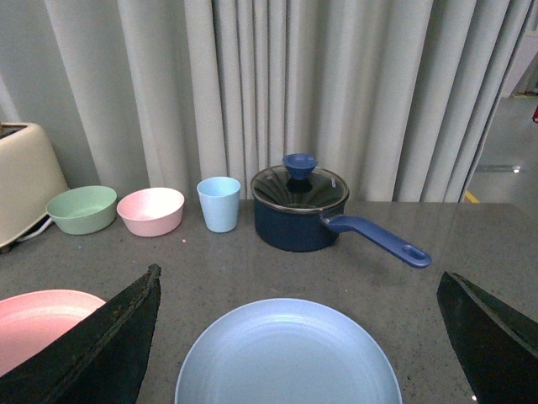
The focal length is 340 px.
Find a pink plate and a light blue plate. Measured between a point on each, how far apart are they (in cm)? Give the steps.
Pink plate: pixel (38, 324), depth ≈ 40.6 cm
Light blue plate: pixel (286, 353), depth ≈ 38.2 cm
Gap in the image plane ≈ 30.4 cm
Depth gap = 40.6 - 38.2 = 2.4 cm
Total distance = sqrt(gap in the image plane^2 + depth gap^2) = sqrt(30.4^2 + 2.4^2) = 30.5 cm
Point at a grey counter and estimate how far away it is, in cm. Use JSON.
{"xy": [471, 243], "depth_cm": 58.9}
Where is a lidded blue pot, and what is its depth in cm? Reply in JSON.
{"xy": [298, 215], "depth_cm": 51.4}
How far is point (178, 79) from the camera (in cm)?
61.4
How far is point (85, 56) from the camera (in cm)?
57.0
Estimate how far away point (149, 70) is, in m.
0.570
